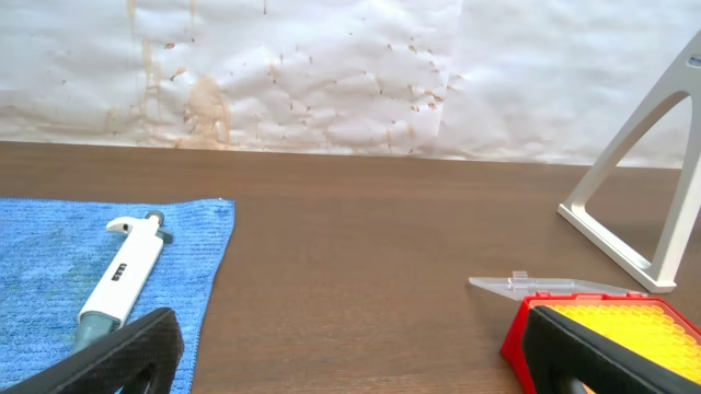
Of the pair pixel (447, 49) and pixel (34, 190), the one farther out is pixel (447, 49).
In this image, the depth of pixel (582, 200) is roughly 49.1 cm.
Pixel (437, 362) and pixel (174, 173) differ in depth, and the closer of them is pixel (437, 362).
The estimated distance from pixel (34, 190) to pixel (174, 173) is 16.0 cm.
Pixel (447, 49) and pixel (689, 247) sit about 43.4 cm from each other.
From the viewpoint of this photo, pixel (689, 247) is 46.9 cm away.
